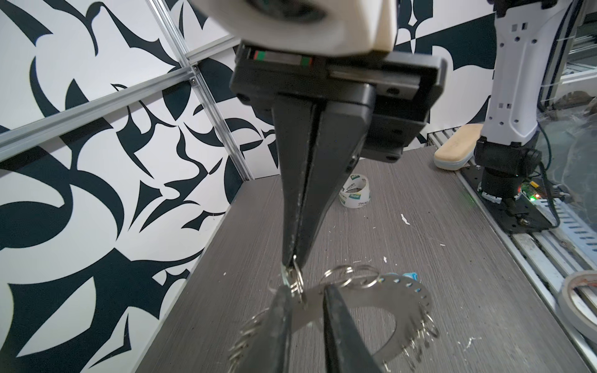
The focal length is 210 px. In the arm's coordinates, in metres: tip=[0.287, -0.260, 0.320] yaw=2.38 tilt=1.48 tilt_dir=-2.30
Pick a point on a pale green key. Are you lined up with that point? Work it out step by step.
Pale green key: at (284, 277)
Going straight down, the gripper lands at: (318, 322)
Error right in the image ≈ -0.010 m
Error up in the image ≈ 0.011 m
Image right, in the arm's axes = (cos(yaw), sin(yaw)) = (cos(2.38), sin(2.38)) = (-0.724, 0.690)
Image up, in the arm's axes = (-sin(yaw), cos(yaw)) = (-0.690, -0.724)
Move = error right × image right + error up × image up = -0.010 × (-0.724, 0.690) + 0.011 × (-0.690, -0.724) = (0.000, -0.015) m
New position = tip + move = (0.287, -0.260) + (0.000, -0.015) = (0.287, -0.275) m
Distance to move = √(0.000² + (-0.015)²) = 0.015 m
Lined up (within 0.02 m)? 0.015 < 0.02, so yes
